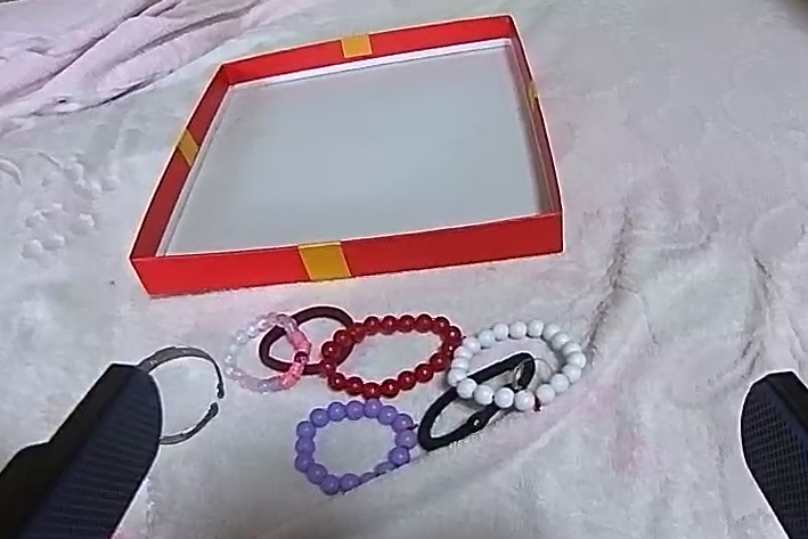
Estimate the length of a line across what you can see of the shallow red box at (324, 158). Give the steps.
True span ≈ 28.5 cm
Edge pixels: (162, 177), (546, 133)
Span in pixels = √((546 − 162)² + (177 − 133)²) = 387 px
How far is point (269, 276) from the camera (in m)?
0.403
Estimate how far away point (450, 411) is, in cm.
32.7
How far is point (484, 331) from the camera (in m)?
0.363
